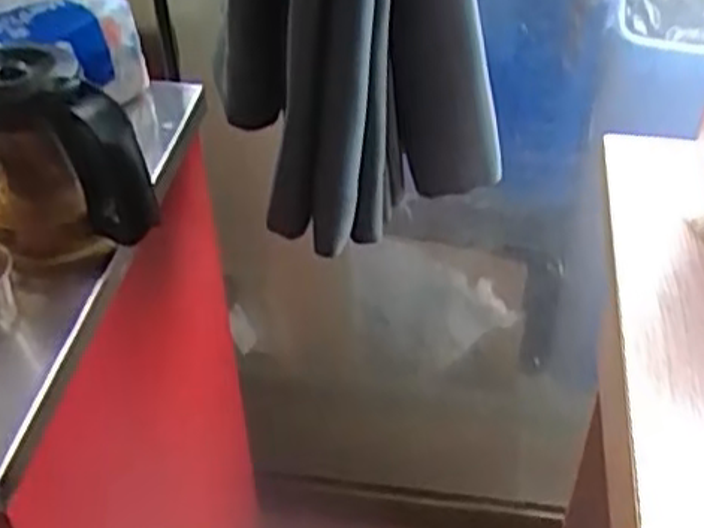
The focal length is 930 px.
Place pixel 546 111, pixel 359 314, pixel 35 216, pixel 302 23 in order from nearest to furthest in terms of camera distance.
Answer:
pixel 302 23 → pixel 35 216 → pixel 546 111 → pixel 359 314

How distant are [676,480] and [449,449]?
1.11 metres

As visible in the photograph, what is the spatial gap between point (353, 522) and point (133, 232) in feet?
2.52

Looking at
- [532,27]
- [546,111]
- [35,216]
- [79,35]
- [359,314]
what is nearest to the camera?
[35,216]

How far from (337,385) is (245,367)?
0.499 ft

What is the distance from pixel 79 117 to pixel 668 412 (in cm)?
39.6

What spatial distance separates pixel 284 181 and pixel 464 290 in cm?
63.7

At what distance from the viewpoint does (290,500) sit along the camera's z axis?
1.32 metres

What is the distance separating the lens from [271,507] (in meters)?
1.32

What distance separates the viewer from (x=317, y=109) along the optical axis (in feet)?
2.19

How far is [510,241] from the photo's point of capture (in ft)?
4.23

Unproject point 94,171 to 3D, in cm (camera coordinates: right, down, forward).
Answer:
(-16.5, -5.9, 62.6)

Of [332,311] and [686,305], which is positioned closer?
[686,305]

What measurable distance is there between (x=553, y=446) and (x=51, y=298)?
38.90 inches

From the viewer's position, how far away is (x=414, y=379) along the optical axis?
4.787ft

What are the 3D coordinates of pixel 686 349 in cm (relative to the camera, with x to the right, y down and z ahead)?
(18.5, 4.7, 49.9)

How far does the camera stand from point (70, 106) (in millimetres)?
604

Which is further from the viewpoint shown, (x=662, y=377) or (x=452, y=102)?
(x=452, y=102)

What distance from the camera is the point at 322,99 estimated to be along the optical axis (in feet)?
2.16

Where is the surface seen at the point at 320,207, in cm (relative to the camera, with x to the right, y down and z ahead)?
(-2.3, -4.3, 71.6)

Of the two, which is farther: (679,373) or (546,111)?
(546,111)

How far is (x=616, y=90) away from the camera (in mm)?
1165

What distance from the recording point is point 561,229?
123.9 cm
